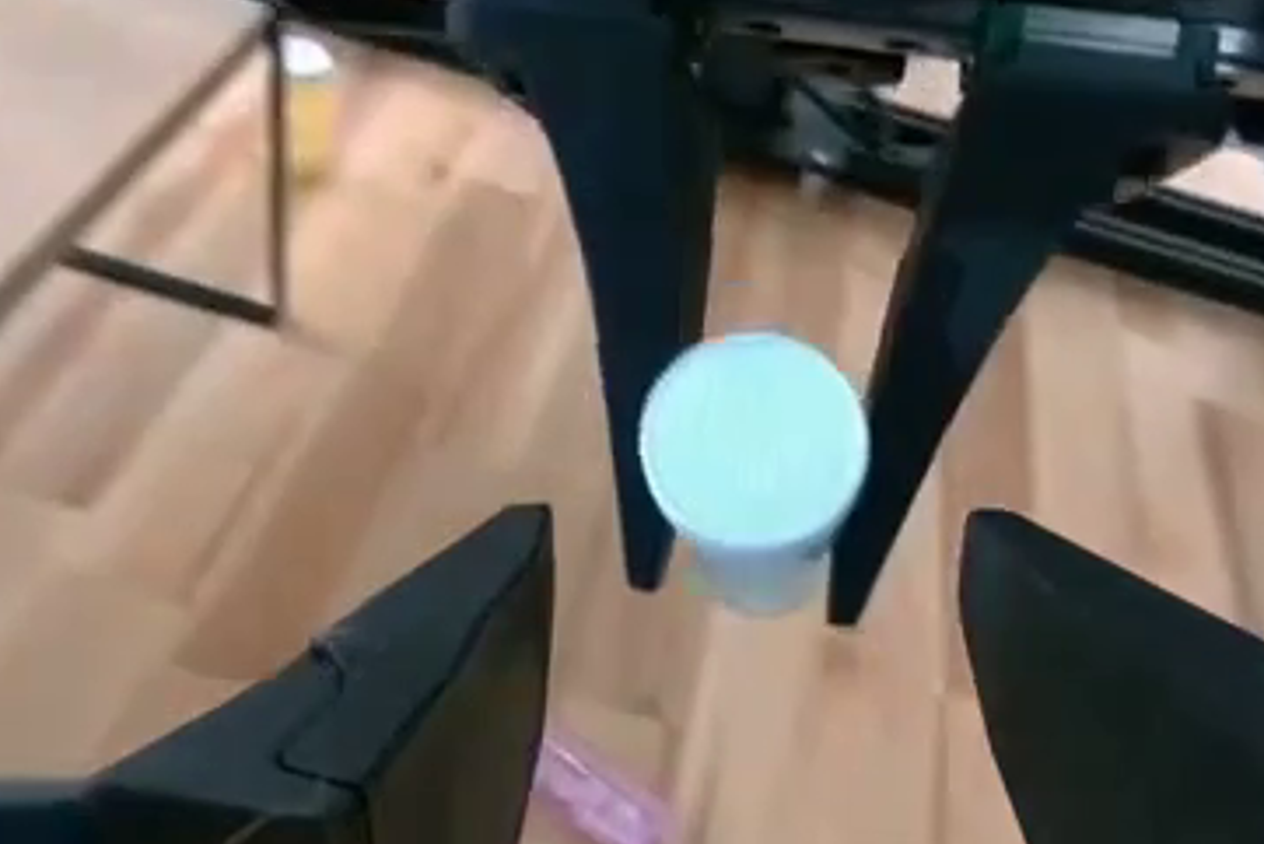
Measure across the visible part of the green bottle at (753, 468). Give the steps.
Physical size ≈ 2.7 cm
Endpoints: (639, 424), (851, 507)
Size in pixels = √((851 - 639)² + (507 - 424)²) = 228 px
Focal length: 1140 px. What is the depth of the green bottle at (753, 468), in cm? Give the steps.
Depth = focal length × physical size / size in pixels = 1140 × 2.7 / 228 = 13.5 cm
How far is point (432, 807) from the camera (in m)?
0.065
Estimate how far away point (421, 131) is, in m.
0.594
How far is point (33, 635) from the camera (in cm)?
36.5
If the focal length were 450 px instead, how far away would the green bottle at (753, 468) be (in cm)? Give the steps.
Depth = focal length × physical size / size in pixels = 450 × 2.7 / 228 = 5.3 cm
